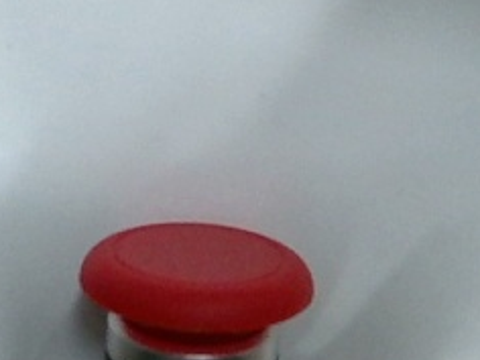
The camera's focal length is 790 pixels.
1. Give me the longest visible dimension of the red-capped button at (180,279). Tell me briefly.
It's 3.9 cm long.
